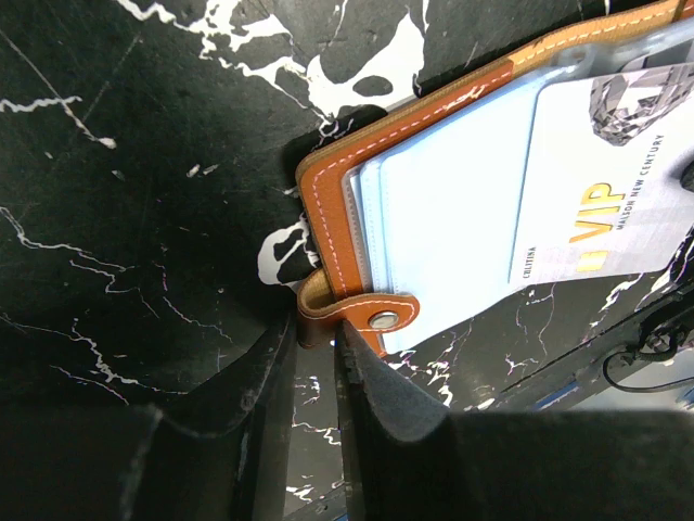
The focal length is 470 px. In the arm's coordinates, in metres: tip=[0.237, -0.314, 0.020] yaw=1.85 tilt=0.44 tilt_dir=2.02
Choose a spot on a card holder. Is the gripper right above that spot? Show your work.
Card holder: pixel (333, 297)
Going straight down, the gripper lands at: (312, 320)
Gap right in the picture ≈ 0.006 m
Gap up in the picture ≈ 0.011 m
Picture right, in the arm's axes = (cos(yaw), sin(yaw)) = (cos(1.85), sin(1.85)) = (-0.276, 0.961)
Picture up, in the arm's axes = (-sin(yaw), cos(yaw)) = (-0.961, -0.276)
Move = gap right × picture right + gap up × picture up = 0.006 × (-0.276, 0.961) + 0.011 × (-0.961, -0.276) = (-0.012, 0.003) m
Goal = tip + move = (0.237, -0.314) + (-0.012, 0.003) = (0.225, -0.311) m
Length of the move = √((-0.012)² + 0.003²) = 0.012 m
Lined up (within 0.02 m)? 0.012 < 0.02, so yes
